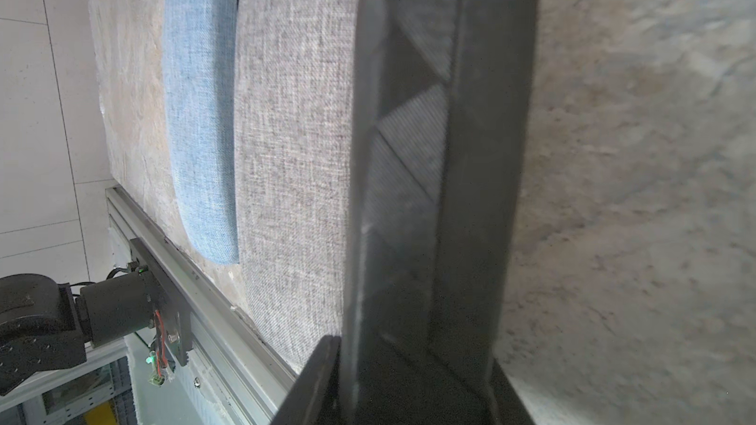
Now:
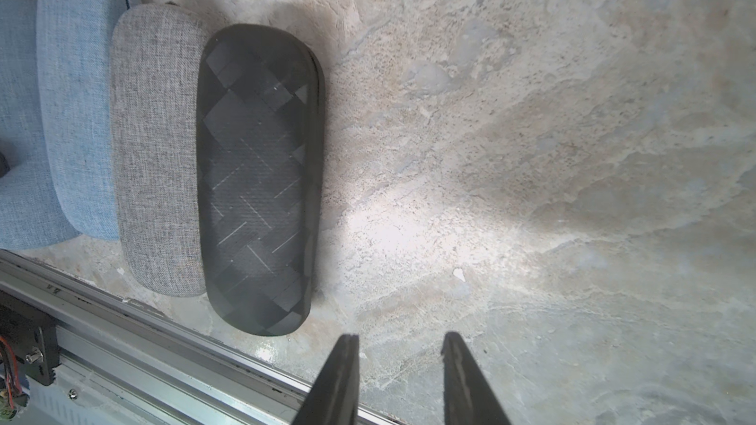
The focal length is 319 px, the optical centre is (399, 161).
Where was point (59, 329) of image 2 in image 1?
[192, 316]
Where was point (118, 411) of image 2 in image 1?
[226, 417]
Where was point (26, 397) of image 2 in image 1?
[170, 369]
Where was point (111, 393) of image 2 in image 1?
[223, 395]
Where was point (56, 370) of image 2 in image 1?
[189, 354]
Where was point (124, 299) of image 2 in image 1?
[233, 305]
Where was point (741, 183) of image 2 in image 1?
out of view
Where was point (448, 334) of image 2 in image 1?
moved
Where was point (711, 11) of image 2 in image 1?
out of view
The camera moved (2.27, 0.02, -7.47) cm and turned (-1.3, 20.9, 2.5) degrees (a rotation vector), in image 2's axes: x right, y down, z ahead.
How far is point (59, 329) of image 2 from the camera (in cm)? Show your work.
Same point in image 1: (192, 316)
Lens distortion: small, but non-square pixels can throw off triangulation
Depth ~ 30.5 cm
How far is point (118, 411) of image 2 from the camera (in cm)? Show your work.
Same point in image 1: (226, 417)
Lens distortion: small, but non-square pixels can throw off triangulation
Depth ~ 28.5 cm
